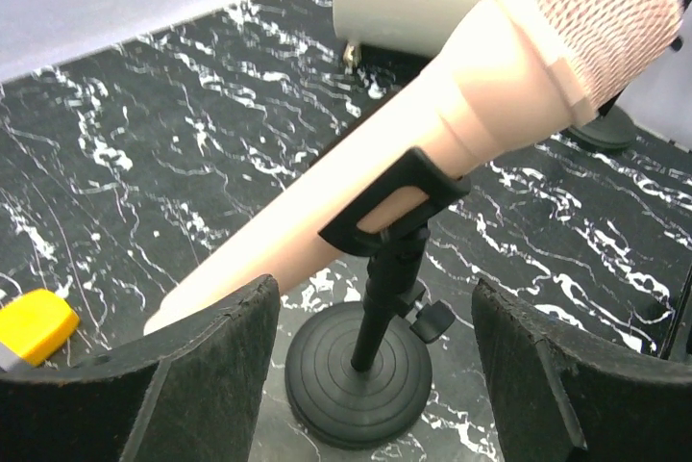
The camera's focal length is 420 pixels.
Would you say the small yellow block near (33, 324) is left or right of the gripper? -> left
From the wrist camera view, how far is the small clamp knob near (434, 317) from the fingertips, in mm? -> 66 millimetres
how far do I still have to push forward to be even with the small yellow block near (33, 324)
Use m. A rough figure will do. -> 0.05 metres
